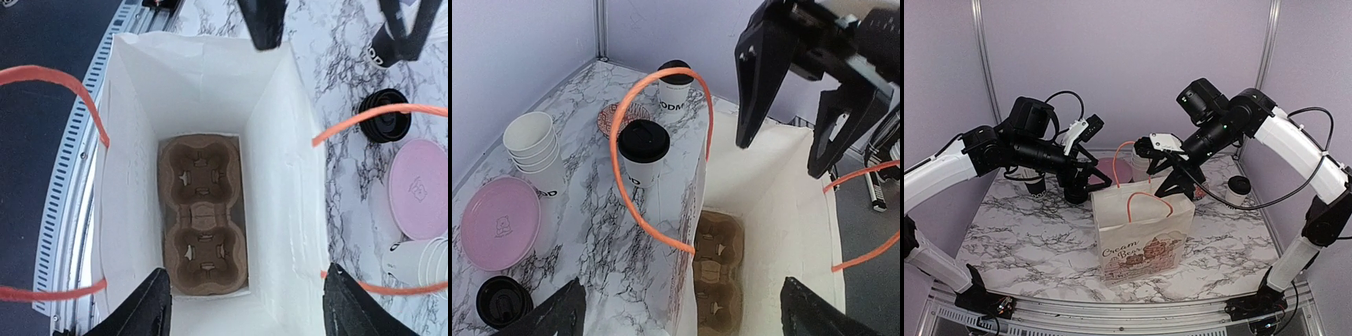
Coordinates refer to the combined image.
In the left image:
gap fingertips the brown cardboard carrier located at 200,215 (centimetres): 26
